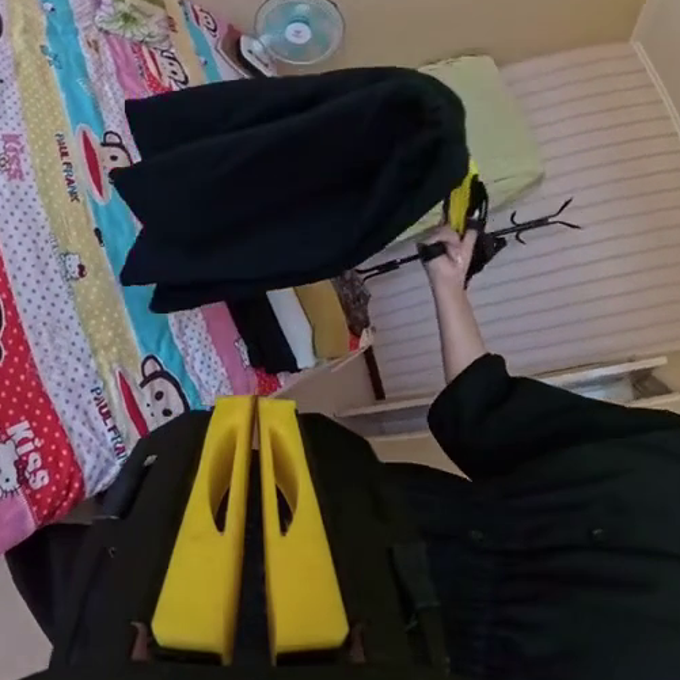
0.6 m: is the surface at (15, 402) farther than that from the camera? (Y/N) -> N
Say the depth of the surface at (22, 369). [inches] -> About 15.0 in.
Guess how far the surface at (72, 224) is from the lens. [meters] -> Maybe 0.507 m.
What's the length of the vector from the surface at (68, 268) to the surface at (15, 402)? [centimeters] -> Estimated: 22.8 cm.
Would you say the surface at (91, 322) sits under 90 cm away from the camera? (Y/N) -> Y
